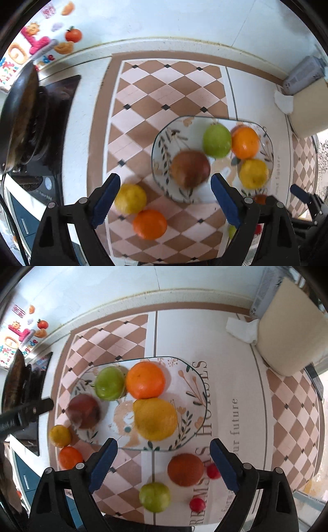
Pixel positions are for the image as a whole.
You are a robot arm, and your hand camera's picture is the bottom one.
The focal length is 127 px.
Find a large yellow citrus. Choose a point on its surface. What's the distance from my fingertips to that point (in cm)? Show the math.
Where the fingertips would meet: pixel (164, 439), depth ≈ 12.9 cm
Large yellow citrus: pixel (155, 418), depth ≈ 15.8 cm
Forward = object depth - fingertip depth = 15.8 - 12.9 = 2.9 cm
Right of the fingertips ≈ -1.1 cm
Down from the fingertips ≈ -1.9 cm
Total distance = √(forward² + right² + down²) = √(2.9² + (-1.1)² + (-1.9)²) = 3.6 cm
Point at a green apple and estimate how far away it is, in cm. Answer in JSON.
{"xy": [109, 383], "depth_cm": 18.6}
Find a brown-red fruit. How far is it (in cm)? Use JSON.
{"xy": [185, 470], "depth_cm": 15.5}
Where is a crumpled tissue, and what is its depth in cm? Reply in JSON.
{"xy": [242, 329], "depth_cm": 21.9}
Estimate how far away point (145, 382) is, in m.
0.178
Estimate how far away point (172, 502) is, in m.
0.188
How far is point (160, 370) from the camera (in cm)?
19.0
